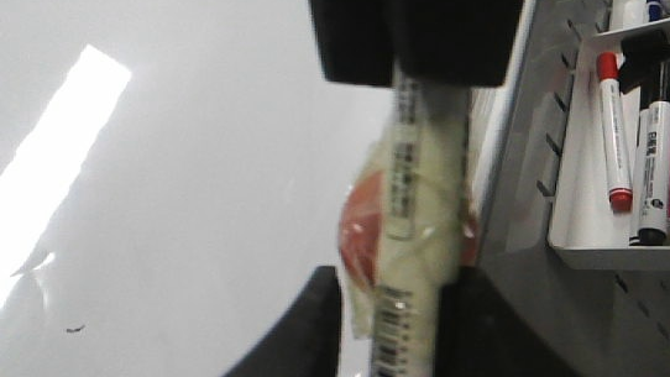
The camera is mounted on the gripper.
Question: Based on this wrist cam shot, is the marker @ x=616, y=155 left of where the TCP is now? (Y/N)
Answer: N.

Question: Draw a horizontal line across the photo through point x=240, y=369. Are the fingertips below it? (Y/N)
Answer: N.

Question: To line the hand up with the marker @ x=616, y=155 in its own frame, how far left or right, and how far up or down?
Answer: Right 15.5 cm / down 8.7 cm.

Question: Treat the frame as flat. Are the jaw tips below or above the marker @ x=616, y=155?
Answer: Below.

